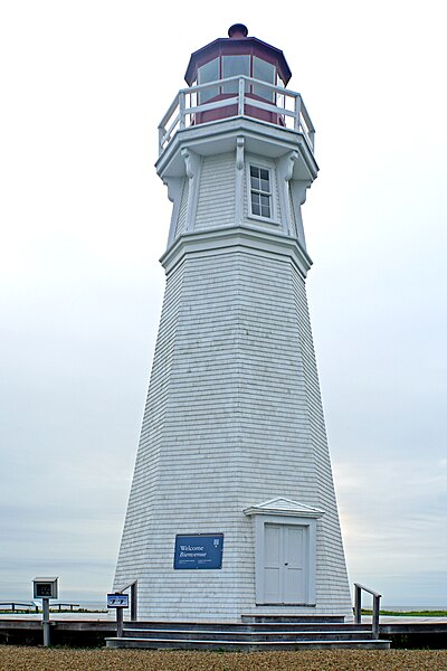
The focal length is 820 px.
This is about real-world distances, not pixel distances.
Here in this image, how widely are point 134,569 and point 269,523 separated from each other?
3.21m

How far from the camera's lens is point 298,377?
18875 mm

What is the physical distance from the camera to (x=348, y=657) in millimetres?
12266

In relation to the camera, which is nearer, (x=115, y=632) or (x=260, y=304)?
(x=115, y=632)

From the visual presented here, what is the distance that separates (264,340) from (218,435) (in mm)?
2534

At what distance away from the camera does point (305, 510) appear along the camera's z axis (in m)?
17.3

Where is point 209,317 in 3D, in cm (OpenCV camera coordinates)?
(-32, -43, 1902)

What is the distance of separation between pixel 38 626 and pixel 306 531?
578 centimetres

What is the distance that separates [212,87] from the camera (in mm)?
20562

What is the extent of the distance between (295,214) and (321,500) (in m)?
7.60

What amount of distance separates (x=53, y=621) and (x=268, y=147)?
11.9 meters

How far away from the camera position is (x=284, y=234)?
20.0 meters

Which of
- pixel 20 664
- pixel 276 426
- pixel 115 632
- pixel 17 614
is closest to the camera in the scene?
pixel 20 664

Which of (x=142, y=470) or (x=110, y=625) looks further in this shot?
(x=142, y=470)

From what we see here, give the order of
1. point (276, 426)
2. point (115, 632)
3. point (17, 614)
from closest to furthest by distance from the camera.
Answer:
point (115, 632), point (276, 426), point (17, 614)

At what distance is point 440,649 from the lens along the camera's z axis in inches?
601

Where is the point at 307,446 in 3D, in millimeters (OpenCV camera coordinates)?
(1879, 2476, 18266)

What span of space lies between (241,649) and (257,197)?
1111cm

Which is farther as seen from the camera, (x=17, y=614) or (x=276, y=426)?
(x=17, y=614)

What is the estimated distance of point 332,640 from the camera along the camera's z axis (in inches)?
561

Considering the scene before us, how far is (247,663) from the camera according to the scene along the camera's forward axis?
449 inches

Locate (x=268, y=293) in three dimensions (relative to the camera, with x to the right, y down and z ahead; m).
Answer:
(1.07, -0.99, 19.33)

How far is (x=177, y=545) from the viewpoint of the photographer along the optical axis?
17.1m
